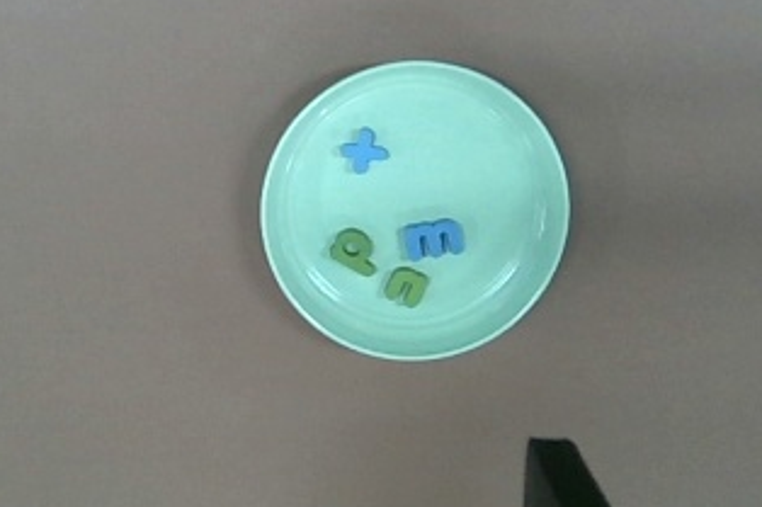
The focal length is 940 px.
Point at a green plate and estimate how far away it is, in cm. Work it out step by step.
Position in the image: (413, 248)
Edges: (306, 318), (523, 102)
Span in the image = √((523 - 306)² + (318 - 102)²) = 306 px
True span ≈ 20.0 cm
Depth = focal length × true span / span in the image = 940 × 20.0 / 306 = 61.4 cm
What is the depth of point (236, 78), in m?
0.622
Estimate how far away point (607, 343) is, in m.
0.655
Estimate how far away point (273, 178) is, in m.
0.609
